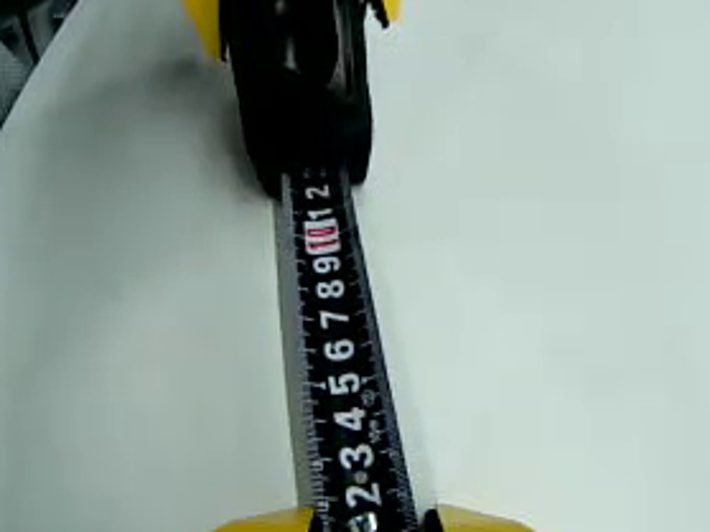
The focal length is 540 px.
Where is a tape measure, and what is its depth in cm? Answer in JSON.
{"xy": [357, 479], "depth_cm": 12.2}
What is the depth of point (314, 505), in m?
0.118
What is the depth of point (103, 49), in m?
0.277
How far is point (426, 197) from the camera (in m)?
0.192
